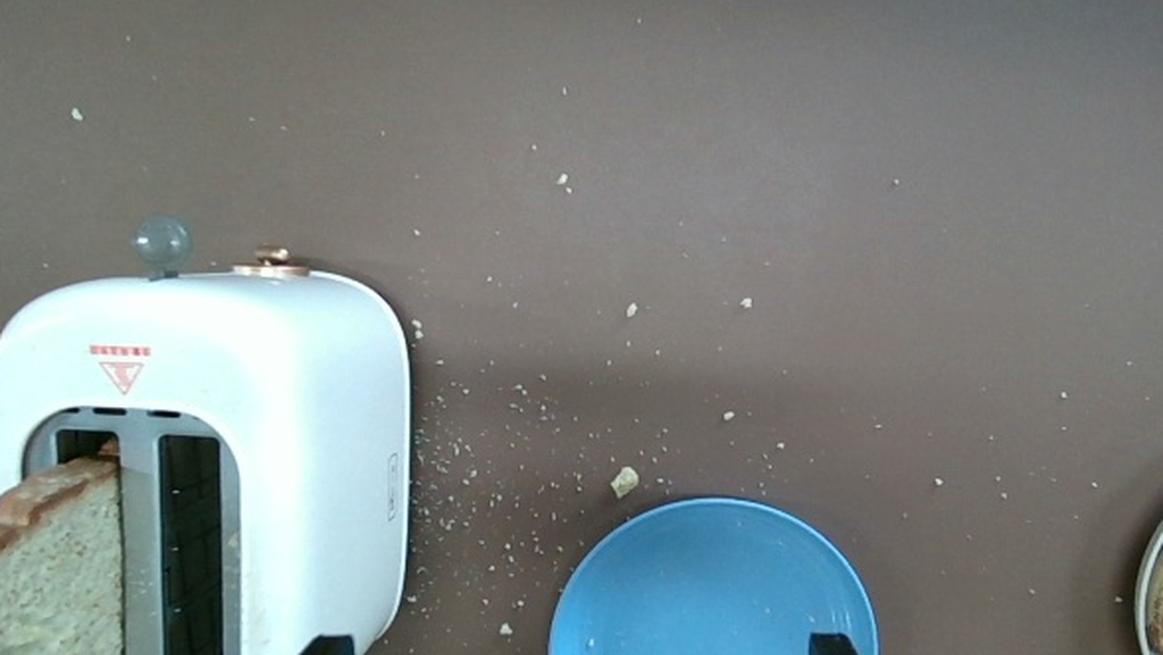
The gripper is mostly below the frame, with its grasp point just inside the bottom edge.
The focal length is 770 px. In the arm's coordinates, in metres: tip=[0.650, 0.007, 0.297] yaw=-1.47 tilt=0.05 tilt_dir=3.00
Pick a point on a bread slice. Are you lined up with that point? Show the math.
Bread slice: at (58, 521)
Where the gripper would land: (623, 393)
Error right in the picture ≈ -0.202 m
Error up in the picture ≈ -0.010 m
Picture right, in the arm's axes = (cos(yaw), sin(yaw)) = (cos(-1.47), sin(-1.47)) = (0.101, -0.995)
Picture up, in the arm's axes = (-sin(yaw), cos(yaw)) = (0.995, 0.101)
Move = error right × picture right + error up × picture up = -0.202 × (0.101, -0.995) + (-0.010) × (0.995, 0.101) = (-0.030, 0.200) m
Goal = tip + move = (0.650, 0.007) + (-0.030, 0.200) = (0.620, 0.207) m
Distance to move = √((-0.030)² + 0.200²) = 0.202 m
Lined up (within 0.02 m)? 0.202 ≥ 0.02, so no
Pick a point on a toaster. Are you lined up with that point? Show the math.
Toaster: at (252, 386)
Where the gripper would land: (623, 393)
Error right in the picture ≈ -0.142 m
Error up in the picture ≈ 0.033 m
Picture right, in the arm's axes = (cos(yaw), sin(yaw)) = (cos(-1.47), sin(-1.47)) = (0.101, -0.995)
Picture up, in the arm's axes = (-sin(yaw), cos(yaw)) = (0.995, 0.101)
Move = error right × picture right + error up × picture up = -0.142 × (0.101, -0.995) + 0.033 × (0.995, 0.101) = (0.018, 0.145) m
Goal = tip + move = (0.650, 0.007) + (0.018, 0.145) = (0.668, 0.152) m
Distance to move = √(0.018² + 0.145²) = 0.146 m
Lined up (within 0.02 m)? 0.146 ≥ 0.02, so no
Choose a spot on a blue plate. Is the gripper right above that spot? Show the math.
Blue plate: at (687, 620)
Where the gripper would land: (623, 393)
Error right in the picture ≈ 0.037 m
Error up in the picture ≈ -0.142 m
Picture right, in the arm's axes = (cos(yaw), sin(yaw)) = (cos(-1.47), sin(-1.47)) = (0.101, -0.995)
Picture up, in the arm's axes = (-sin(yaw), cos(yaw)) = (0.995, 0.101)
Move = error right × picture right + error up × picture up = 0.037 × (0.101, -0.995) + (-0.142) × (0.995, 0.101) = (-0.138, -0.051) m
Goal = tip + move = (0.650, 0.007) + (-0.138, -0.051) = (0.512, -0.044) m
Distance to move = √((-0.138)² + (-0.051)²) = 0.147 m
Lined up (within 0.02 m)? 0.147 ≥ 0.02, so no
